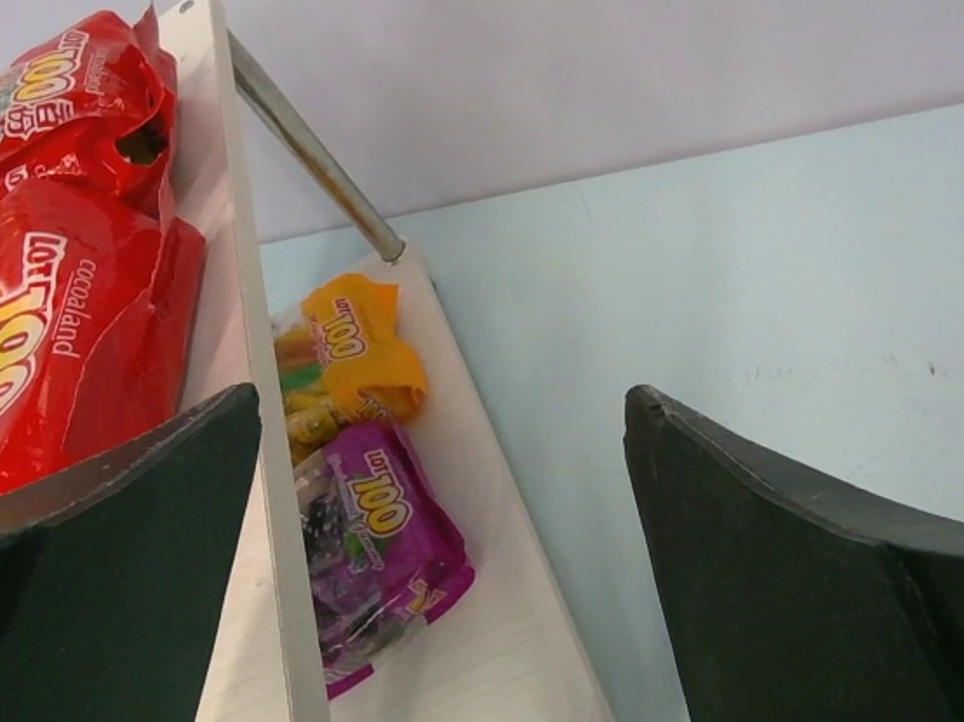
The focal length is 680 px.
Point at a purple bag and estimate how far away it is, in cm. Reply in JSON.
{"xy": [385, 548], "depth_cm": 42.4}
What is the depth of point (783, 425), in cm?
47.5
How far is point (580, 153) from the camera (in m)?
0.68
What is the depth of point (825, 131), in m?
0.60
